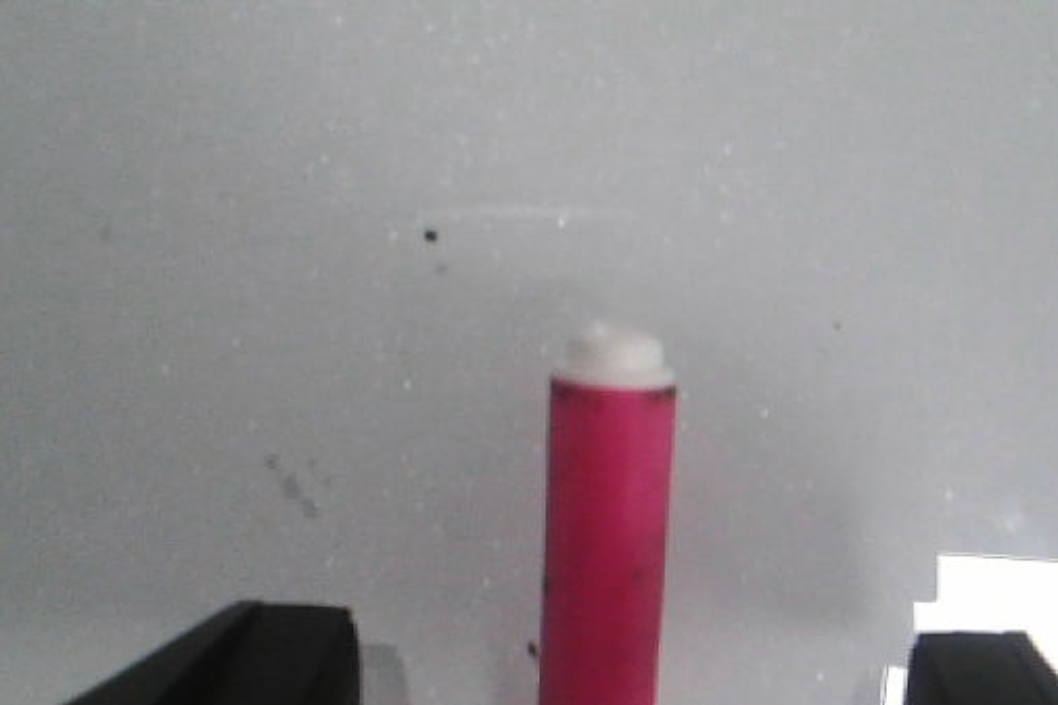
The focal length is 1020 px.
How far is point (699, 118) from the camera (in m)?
0.14
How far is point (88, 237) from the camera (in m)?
0.13
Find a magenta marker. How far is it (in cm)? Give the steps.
Pixel: (613, 396)
Edges: (541, 662), (656, 668)
Size in the image = √((656 - 541)² + (668 - 662)²) = 115 px
Real size ≈ 1.5 cm
Depth = focal length · real size / size in the image = 1020 · 1.5 / 115 = 13.3 cm
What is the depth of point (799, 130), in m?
0.14
